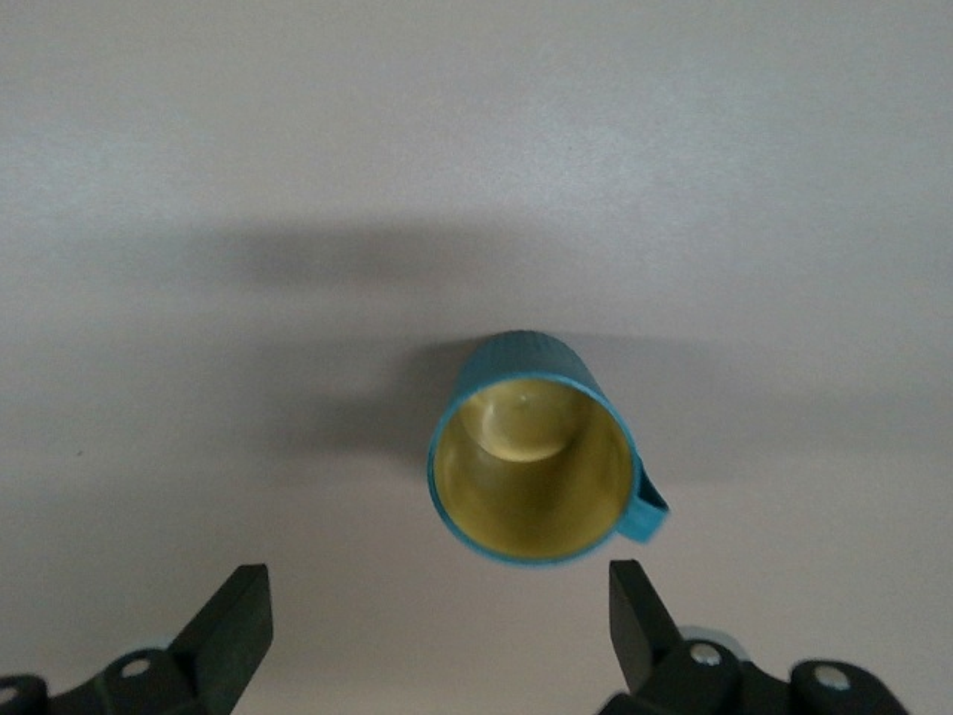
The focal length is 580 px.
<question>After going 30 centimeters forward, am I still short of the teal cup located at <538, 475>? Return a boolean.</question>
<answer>False</answer>
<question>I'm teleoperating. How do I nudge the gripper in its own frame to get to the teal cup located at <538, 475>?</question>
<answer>44 millimeters right, then 20 millimeters down, then 147 millimeters forward.</answer>
